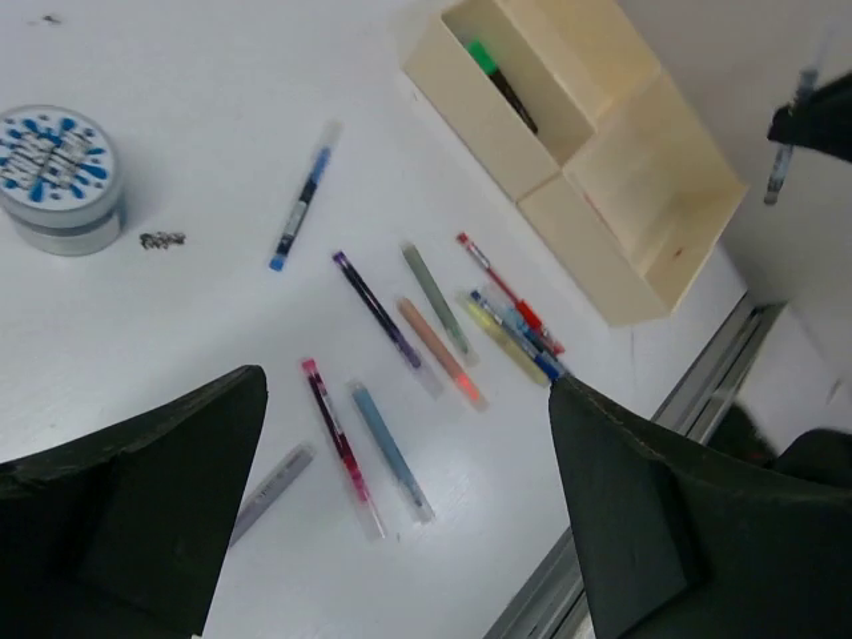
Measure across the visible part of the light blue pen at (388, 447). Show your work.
True size ≈ 12.2 cm
Edge pixels: (353, 381), (427, 519)
Size in the image = √((427 - 353)² + (519 - 381)²) = 157 px
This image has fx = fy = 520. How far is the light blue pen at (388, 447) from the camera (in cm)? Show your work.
Distance from the camera = focal length · true size / size in the image = 520 · 12.2 / 157 = 40.4 cm
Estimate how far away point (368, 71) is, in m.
0.466
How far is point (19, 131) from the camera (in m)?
0.273
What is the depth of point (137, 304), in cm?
34.4
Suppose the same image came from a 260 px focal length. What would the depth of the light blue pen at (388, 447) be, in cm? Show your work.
Distance from the camera = focal length · true size / size in the image = 260 · 12.2 / 157 = 20.2 cm
